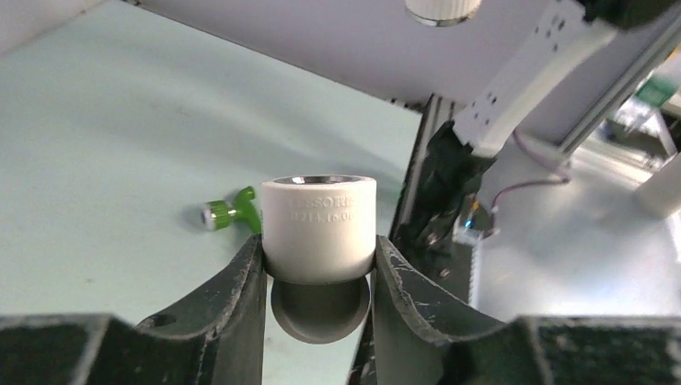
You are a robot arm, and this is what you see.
Operator: From the camera, how far is the spot at pixel (x=430, y=263)?
1: 41.0 centimeters 2: 20.7 centimeters 3: 57.6 centimeters 4: 29.1 centimeters
Robot: 3
Operator: depth from camera for the spot at pixel (x=664, y=65)
1: 93.1 centimeters 2: 172.3 centimeters
Robot: 1
Operator: Depth check: which is nearer the camera, the spot at pixel (x=612, y=133) or the spot at pixel (x=204, y=275)?
1: the spot at pixel (x=204, y=275) 2: the spot at pixel (x=612, y=133)
Robot: 1
Operator: what is distance of the spot at pixel (x=317, y=183) to the camera
1: 8.0 centimeters 2: 12.9 centimeters 3: 4.9 centimeters
Robot: 2
Operator: I want to know how far the spot at pixel (x=20, y=322) is from the camera.
1: 1.6 centimeters 2: 14.8 centimeters 3: 3.3 centimeters 4: 7.0 centimeters
Robot: 3
Operator: Can you measure the spot at pixel (x=430, y=263) to the spot at pixel (x=20, y=322)?
1: 57.3 centimeters 2: 28.6 centimeters
Robot: 1
Operator: Is the spot at pixel (x=143, y=178) at less than 20 centimeters from the camera?
1: No 2: Yes
Robot: 1
